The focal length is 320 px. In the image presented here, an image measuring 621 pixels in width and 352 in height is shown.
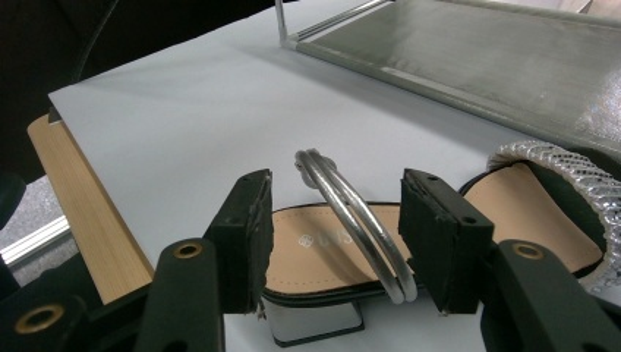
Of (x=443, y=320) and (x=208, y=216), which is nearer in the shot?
(x=443, y=320)

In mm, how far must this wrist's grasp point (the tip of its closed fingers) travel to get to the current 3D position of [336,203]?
17

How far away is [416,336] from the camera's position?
168 millimetres

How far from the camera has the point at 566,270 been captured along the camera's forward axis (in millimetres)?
61

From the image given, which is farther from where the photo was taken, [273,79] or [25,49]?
[25,49]

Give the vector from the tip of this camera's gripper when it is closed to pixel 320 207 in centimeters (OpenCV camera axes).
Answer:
(-0.4, 1.0, 5.7)

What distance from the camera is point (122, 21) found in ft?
3.637

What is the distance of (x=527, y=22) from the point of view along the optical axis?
402mm

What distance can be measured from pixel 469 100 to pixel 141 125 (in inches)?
13.35

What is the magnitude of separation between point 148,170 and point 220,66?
196mm

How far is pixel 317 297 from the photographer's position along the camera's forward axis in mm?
137

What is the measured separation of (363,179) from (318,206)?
0.091 m

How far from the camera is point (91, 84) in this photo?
438 mm

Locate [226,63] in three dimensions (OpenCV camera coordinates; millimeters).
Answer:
(-113, -151, 431)

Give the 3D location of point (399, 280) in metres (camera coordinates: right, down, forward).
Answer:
(0.035, 0.042, 0.126)

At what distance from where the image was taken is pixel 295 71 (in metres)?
0.391

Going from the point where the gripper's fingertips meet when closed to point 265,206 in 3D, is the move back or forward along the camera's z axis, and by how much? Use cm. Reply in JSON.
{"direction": "back", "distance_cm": 2.2}

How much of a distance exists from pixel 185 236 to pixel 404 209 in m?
0.184

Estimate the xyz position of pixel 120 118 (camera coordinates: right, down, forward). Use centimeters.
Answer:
(-21.8, -6.6, 36.4)

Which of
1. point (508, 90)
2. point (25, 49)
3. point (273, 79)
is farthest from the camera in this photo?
point (25, 49)

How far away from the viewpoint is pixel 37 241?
3.686ft

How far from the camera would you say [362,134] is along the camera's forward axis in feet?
0.955

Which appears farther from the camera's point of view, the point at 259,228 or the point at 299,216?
the point at 299,216

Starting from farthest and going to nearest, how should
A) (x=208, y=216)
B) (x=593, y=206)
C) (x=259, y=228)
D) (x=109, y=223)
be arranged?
(x=109, y=223) → (x=208, y=216) → (x=593, y=206) → (x=259, y=228)

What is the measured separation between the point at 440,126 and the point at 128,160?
0.294 meters

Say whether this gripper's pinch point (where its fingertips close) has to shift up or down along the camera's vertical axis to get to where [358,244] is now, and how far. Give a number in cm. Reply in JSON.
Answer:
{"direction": "down", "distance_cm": 2.0}
